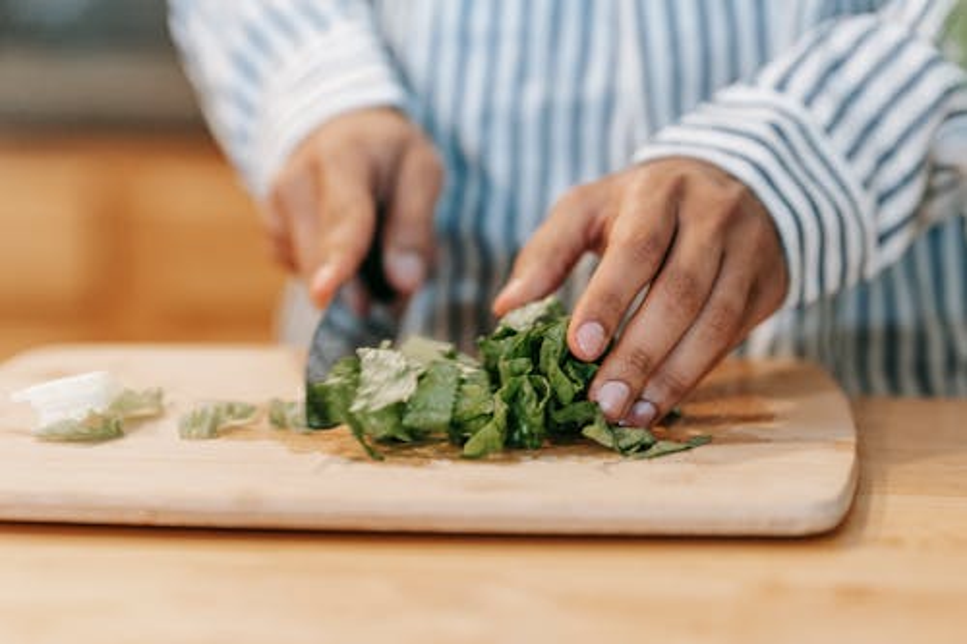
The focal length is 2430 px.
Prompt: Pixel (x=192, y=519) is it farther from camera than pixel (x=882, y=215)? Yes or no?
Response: No.

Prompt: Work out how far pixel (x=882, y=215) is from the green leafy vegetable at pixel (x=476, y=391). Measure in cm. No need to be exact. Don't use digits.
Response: Twenty-five centimetres.

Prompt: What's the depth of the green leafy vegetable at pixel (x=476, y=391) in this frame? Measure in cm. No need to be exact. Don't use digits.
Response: One hundred four centimetres.

